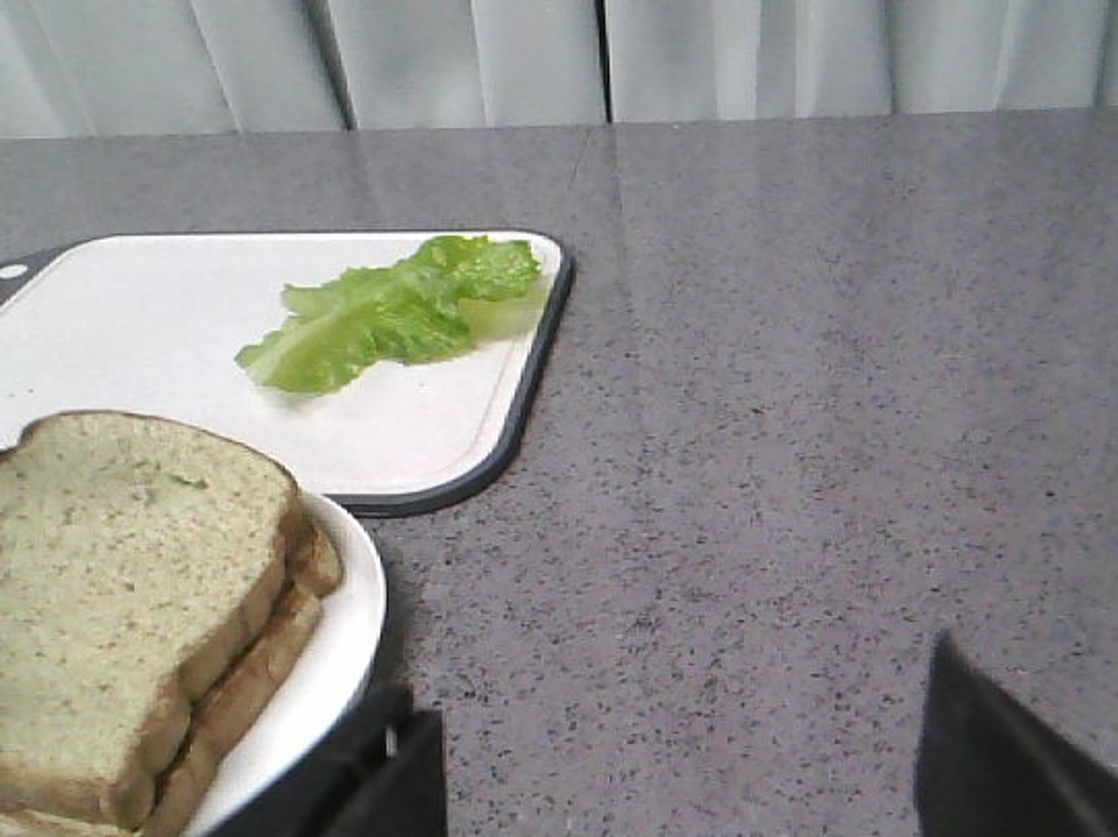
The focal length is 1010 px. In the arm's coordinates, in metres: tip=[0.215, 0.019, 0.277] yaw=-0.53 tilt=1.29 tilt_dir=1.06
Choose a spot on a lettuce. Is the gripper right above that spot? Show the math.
Lettuce: at (352, 321)
Going straight down, the gripper lands: below the picture
Gap right in the picture ≈ -0.162 m
Gap up in the picture ≈ 0.367 m
Picture right, in the arm's axes = (cos(yaw), sin(yaw)) = (cos(-0.53), sin(-0.53)) = (0.863, -0.506)
Picture up, in the arm's axes = (-sin(yaw), cos(yaw)) = (0.506, 0.863)
Move = gap right * picture right + gap up * picture up = -0.162 * (0.863, -0.506) + 0.367 * (0.506, 0.863) = (0.046, 0.399) m
Goal = tip + move = (0.215, 0.019) + (0.046, 0.399) = (0.261, 0.418) m
Distance to move = sqrt(0.046^2 + 0.399^2) = 0.402 m
Lined up (within 0.02 m)? 0.402 >= 0.02, so no
